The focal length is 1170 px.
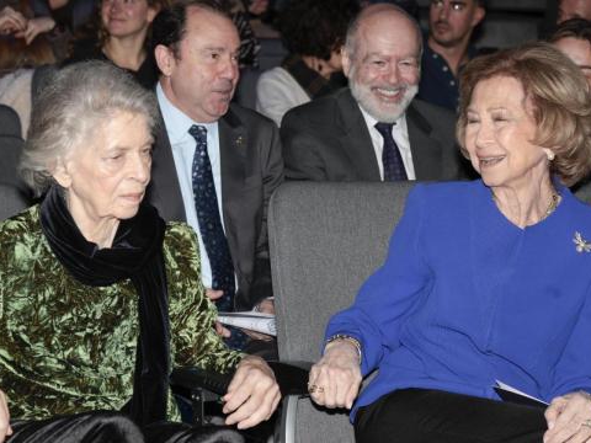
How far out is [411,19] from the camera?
4.44 meters

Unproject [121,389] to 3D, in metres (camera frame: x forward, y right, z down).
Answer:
(2.85, -0.43, 0.41)

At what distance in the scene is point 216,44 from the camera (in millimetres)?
4073

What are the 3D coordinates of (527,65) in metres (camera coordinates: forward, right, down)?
(3.05, 0.61, -0.41)

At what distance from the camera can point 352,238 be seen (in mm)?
3240

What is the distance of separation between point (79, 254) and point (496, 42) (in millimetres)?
5949

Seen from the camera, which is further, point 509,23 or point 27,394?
point 509,23

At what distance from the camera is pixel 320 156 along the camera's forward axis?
4.06 metres

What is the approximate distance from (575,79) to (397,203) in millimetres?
597

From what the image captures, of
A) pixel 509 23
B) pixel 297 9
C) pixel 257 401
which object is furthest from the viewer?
pixel 509 23

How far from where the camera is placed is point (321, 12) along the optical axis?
559 centimetres

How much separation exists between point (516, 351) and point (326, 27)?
9.49ft

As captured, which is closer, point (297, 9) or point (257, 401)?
point (257, 401)

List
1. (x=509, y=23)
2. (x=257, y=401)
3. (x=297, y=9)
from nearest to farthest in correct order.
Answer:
(x=257, y=401)
(x=297, y=9)
(x=509, y=23)

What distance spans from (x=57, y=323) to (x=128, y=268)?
0.73 ft

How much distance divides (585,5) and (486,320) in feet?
12.9

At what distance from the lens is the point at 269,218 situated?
3.20 metres

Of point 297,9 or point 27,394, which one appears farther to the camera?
point 297,9

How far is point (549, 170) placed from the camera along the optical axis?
318cm

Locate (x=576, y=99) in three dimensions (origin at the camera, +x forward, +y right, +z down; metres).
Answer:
(3.07, 0.74, -0.32)

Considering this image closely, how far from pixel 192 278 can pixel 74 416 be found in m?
0.59

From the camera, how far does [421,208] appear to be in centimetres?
309

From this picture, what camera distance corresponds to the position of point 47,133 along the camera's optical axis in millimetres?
2795
